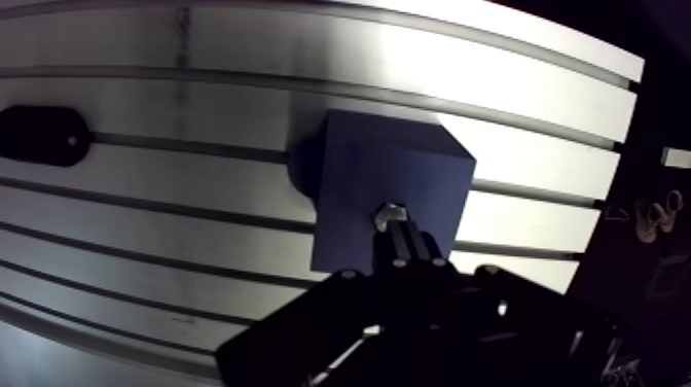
closer to camera (the spot at (50, 296) vs the spot at (554, 157))	the spot at (554, 157)
3D distance between the spot at (360, 138) and the spot at (167, 328)	10.4in
blue block (x, y)	(386, 190)
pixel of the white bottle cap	no white bottle cap in view
